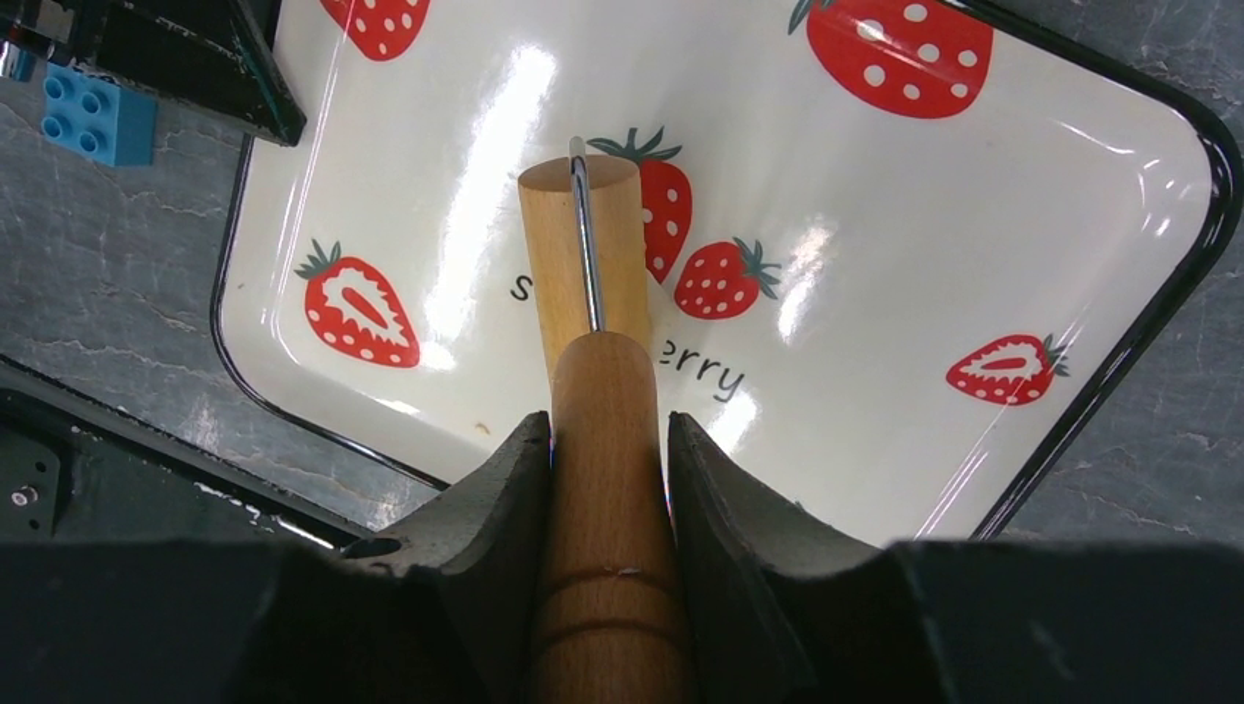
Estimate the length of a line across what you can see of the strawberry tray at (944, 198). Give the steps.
Real size ~ 38.6 cm
Edge pixels: (239, 178), (1175, 307)
Size in the image = sqrt((1175 - 239)**2 + (307 - 178)**2) = 945 px
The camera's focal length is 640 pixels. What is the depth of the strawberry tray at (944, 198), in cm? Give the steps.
Distance = focal length * real size / size in the image = 640 * 38.6 / 945 = 26.1 cm
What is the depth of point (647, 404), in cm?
14.6
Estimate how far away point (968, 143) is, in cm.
23.4
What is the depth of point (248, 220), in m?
0.277
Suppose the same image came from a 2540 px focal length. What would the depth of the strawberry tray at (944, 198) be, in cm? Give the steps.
Distance = focal length * real size / size in the image = 2540 * 38.6 / 945 = 103.8 cm
